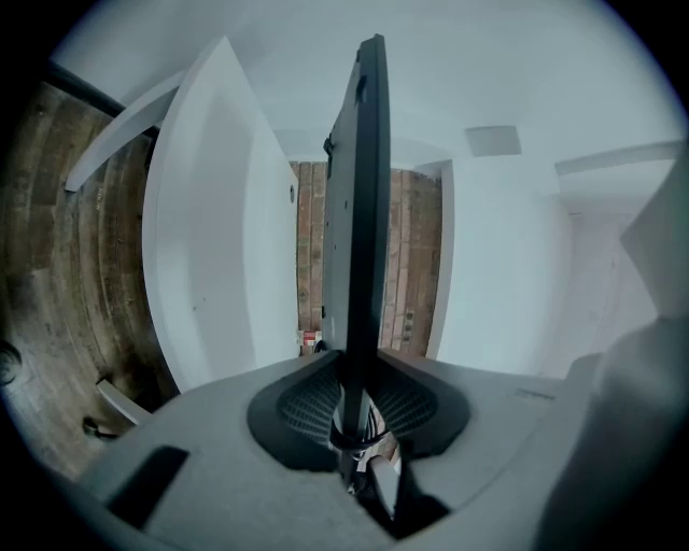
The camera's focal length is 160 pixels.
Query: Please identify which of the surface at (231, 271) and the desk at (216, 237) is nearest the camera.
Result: the desk at (216, 237)
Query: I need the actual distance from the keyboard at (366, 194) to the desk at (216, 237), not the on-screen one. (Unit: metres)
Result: 0.250 m
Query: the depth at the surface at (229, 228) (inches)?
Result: 9.5 in
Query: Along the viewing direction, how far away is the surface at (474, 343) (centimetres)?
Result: 72.4 cm
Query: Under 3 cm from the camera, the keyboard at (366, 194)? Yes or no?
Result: no
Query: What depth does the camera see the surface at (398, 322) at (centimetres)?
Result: 84.7 cm
